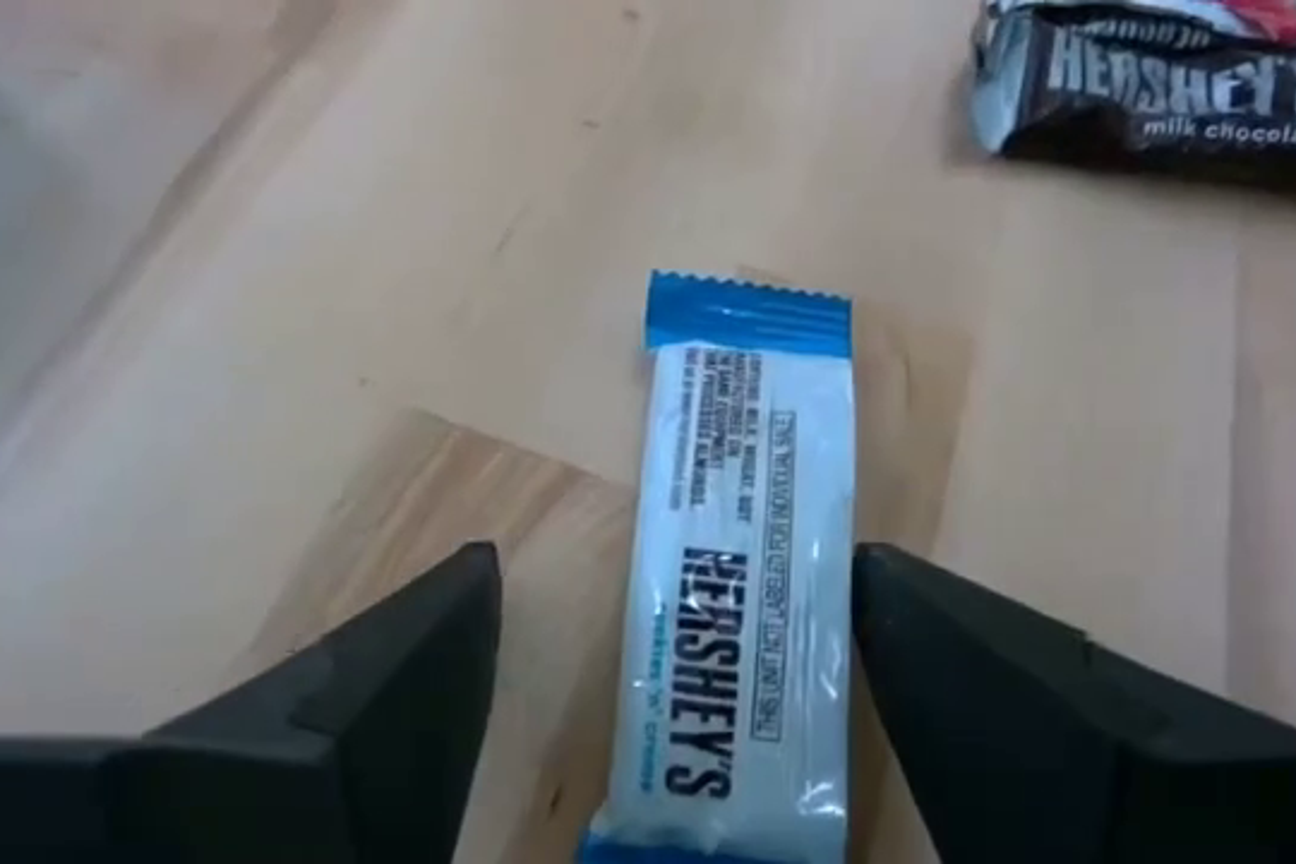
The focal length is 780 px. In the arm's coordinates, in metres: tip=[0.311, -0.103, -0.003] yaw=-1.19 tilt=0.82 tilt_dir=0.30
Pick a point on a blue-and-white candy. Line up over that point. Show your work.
Blue-and-white candy: pixel (742, 577)
Going straight down, the gripper lands at: (681, 574)
Gap right in the image ≈ 0.008 m
Gap up in the image ≈ -0.002 m
Image right, in the arm's axes = (cos(yaw), sin(yaw)) = (cos(-1.19), sin(-1.19)) = (0.372, -0.928)
Image up, in the arm's axes = (-sin(yaw), cos(yaw)) = (0.928, 0.372)
Move = gap right × image right + gap up × image up = 0.008 × (0.372, -0.928) + (-0.002) × (0.928, 0.372) = (0.001, -0.008) m
Target = tip + move = (0.311, -0.103) + (0.001, -0.008) = (0.312, -0.111) m
Distance to move = √(0.001² + (-0.008)²) = 0.008 m
Lined up already (within 0.02 m)? 0.008 < 0.02, so yes
